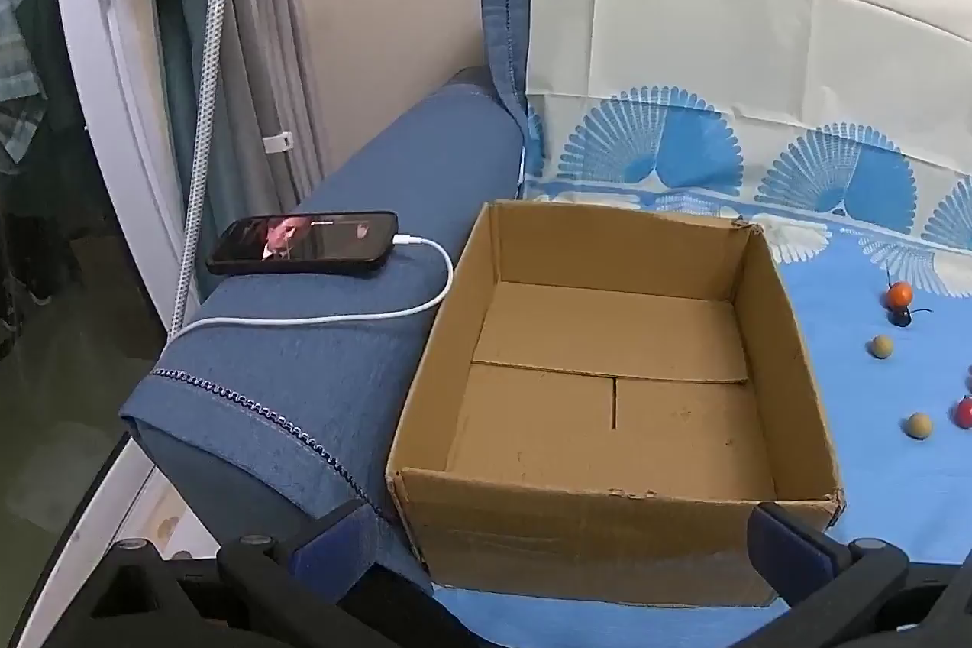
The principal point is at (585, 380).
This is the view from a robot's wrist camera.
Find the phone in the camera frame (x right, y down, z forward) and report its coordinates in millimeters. (-240, -104, 420)
